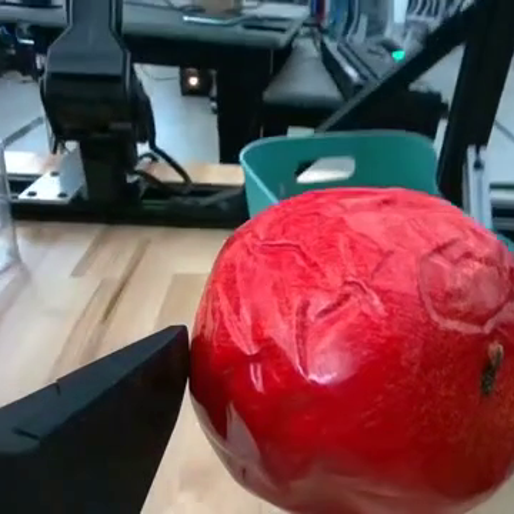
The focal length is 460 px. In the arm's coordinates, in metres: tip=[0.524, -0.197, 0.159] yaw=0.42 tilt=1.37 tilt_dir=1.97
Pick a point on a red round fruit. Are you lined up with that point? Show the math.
Red round fruit: at (373, 343)
Where the gripper would land if lowered straight down: (360, 341)
Gap right in the picture ≈ -0.003 m
Gap up in the picture ≈ -0.025 m
Picture right, in the arm's axes = (cos(yaw), sin(yaw)) = (cos(0.42), sin(0.42)) = (0.913, 0.408)
Picture up, in the arm's axes = (-sin(yaw), cos(yaw)) = (-0.408, 0.913)
Move = gap right · picture right + gap up · picture up = -0.003 · (0.913, 0.408) + (-0.025) · (-0.408, 0.913) = (0.007, -0.024) m
New position = tip + move = (0.524, -0.197) + (0.007, -0.024) = (0.531, -0.221) m
Length of the move = √(0.007² + (-0.024)²) = 0.025 m
Lined up (within 0.02 m)? 0.025 ≥ 0.02, so no
